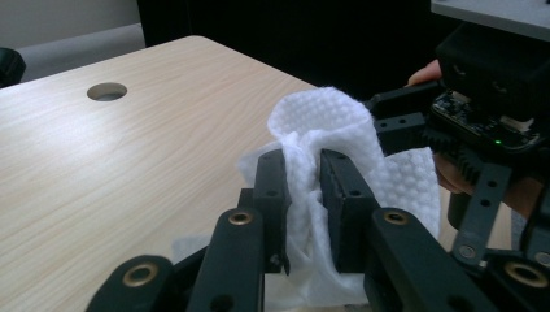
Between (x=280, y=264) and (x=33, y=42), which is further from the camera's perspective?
(x=33, y=42)

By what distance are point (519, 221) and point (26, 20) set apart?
1.64m

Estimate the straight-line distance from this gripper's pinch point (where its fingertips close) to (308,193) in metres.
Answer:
0.02

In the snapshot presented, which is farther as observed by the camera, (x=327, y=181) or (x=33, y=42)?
(x=33, y=42)

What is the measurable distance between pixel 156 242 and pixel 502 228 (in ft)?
1.19

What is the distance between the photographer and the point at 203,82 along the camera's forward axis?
1.451ft

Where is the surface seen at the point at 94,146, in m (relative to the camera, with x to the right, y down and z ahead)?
(-0.202, -0.011, 0.311)

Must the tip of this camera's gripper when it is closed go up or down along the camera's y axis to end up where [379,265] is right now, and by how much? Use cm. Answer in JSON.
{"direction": "down", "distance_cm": 2.0}

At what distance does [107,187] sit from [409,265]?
0.29 meters

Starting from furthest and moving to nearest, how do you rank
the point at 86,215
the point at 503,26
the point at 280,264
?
1. the point at 86,215
2. the point at 503,26
3. the point at 280,264

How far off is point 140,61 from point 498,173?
0.49 metres

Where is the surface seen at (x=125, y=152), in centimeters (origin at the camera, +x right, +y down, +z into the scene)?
(-16.6, -0.4, 31.1)

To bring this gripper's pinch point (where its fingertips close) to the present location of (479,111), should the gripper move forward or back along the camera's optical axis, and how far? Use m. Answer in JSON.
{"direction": "forward", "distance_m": 0.023}

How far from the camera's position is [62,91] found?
0.37m

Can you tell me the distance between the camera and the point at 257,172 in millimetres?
91

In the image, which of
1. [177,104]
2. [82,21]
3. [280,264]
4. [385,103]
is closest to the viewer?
[280,264]

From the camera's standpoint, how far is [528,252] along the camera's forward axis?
10.0 centimetres

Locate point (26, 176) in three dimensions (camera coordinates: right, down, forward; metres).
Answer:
(-0.240, 0.019, 0.269)

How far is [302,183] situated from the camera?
97mm

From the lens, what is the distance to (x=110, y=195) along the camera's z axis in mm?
268

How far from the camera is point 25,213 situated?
0.24m

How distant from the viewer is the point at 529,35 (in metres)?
0.10

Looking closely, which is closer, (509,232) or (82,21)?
(509,232)

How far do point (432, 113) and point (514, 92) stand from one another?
3.9cm

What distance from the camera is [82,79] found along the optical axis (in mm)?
398

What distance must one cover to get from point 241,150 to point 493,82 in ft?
0.87

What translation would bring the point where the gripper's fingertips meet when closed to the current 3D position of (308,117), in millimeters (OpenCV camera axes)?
(4, -23, -1)
